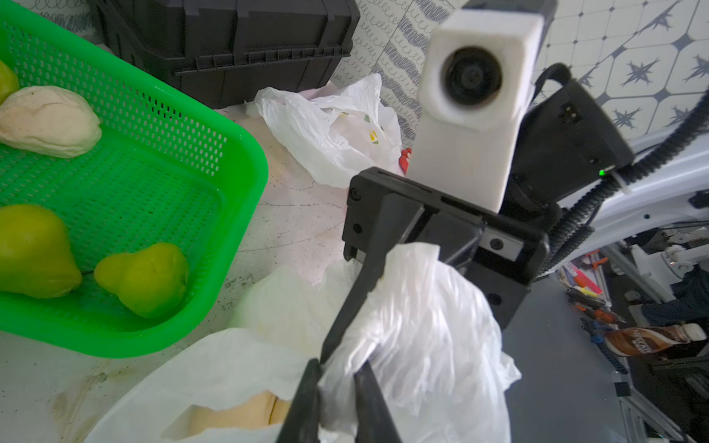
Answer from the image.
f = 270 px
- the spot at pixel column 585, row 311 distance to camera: 77.6 cm.
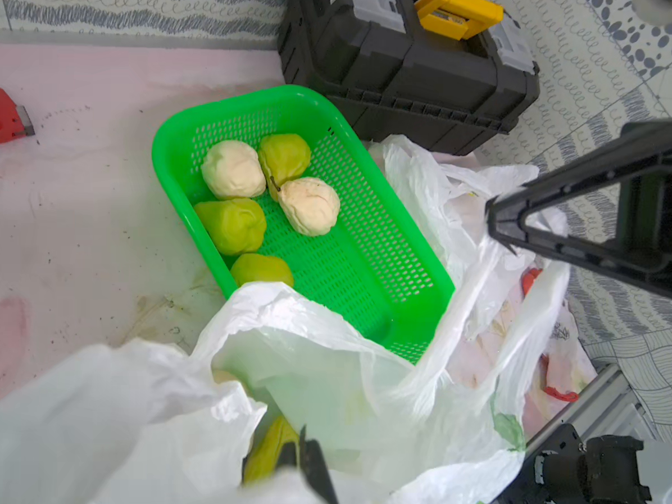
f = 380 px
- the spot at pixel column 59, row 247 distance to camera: 37.7 cm.
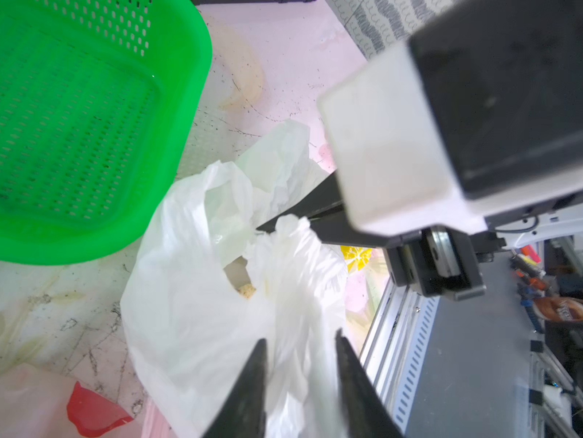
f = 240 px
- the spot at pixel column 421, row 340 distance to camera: 44.5 cm.
